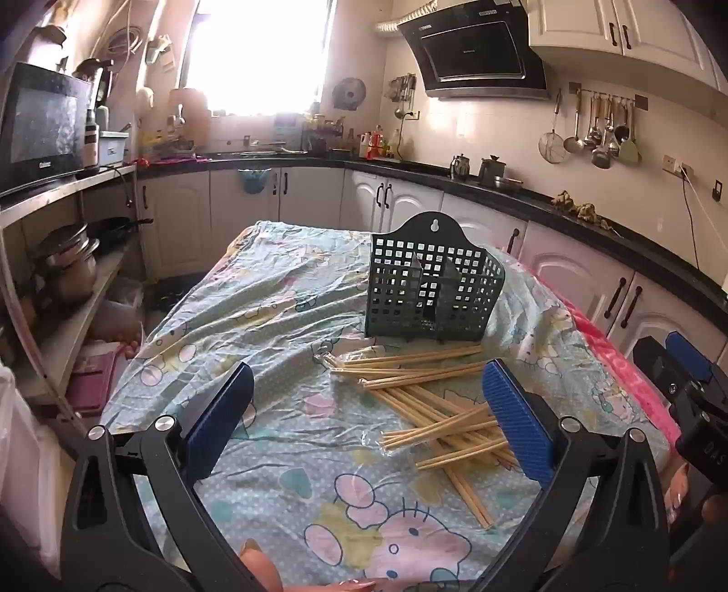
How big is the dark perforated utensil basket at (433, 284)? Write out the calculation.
Physical span ≈ 17.5 cm
Edge pixels: (432, 338), (440, 212)
Span in the image = √((440 - 432)² + (338 - 212)²) = 126 px
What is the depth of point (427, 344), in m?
0.37
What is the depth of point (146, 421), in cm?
18.9
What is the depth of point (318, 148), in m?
1.89
